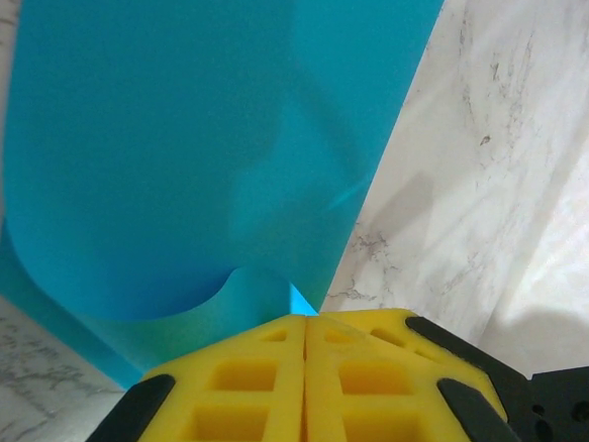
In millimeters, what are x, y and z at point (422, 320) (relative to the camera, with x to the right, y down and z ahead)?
(39, 30, 119)

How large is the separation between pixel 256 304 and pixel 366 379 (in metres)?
0.042

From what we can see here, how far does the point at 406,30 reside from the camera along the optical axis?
116mm

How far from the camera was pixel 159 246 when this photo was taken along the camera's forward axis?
7.8 cm

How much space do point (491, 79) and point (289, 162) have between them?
14.3cm

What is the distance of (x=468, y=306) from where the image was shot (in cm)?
39.0

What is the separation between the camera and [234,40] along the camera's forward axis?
0.242 ft

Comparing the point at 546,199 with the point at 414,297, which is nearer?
the point at 414,297

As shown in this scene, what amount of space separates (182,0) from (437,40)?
3.89 inches

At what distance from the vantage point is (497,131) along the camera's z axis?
0.231 metres

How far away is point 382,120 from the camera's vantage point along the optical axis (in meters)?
0.125

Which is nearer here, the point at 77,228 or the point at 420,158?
the point at 77,228

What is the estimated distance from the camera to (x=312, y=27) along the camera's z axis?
3.44 inches

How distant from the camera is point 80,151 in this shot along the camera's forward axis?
2.40 inches

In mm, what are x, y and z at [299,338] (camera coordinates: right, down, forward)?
(1, 23, 77)

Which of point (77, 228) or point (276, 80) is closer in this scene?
point (77, 228)

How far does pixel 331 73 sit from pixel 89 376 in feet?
0.282

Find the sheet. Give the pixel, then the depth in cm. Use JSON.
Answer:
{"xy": [203, 135], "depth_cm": 7.7}
